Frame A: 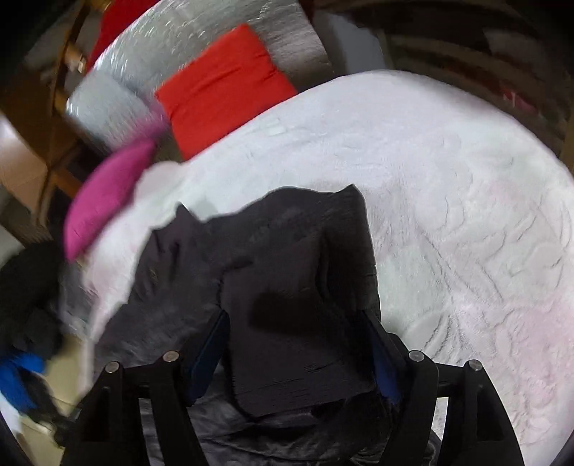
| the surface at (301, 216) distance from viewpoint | 175 millimetres |
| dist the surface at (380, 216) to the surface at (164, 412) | 197 millimetres |
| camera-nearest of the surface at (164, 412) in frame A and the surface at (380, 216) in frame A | The surface at (164, 412) in frame A |
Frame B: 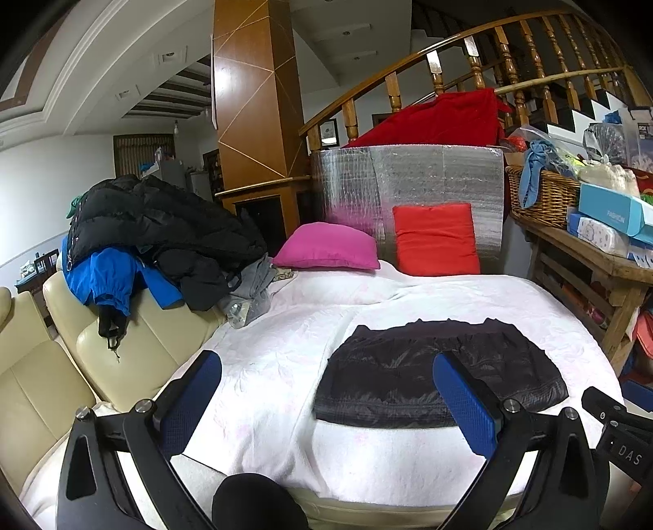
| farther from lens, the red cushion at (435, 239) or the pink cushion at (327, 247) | The red cushion |
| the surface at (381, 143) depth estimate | 1082 millimetres |
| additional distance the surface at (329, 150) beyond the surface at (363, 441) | 768 millimetres |
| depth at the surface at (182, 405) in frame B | 72 millimetres |
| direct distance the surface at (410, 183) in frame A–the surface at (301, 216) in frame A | 113 millimetres |
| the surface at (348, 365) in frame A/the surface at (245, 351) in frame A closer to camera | The surface at (348, 365) in frame A |
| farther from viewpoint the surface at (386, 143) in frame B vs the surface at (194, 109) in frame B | The surface at (194, 109) in frame B |
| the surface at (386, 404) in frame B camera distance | 378 millimetres |
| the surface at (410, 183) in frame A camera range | 182 millimetres |
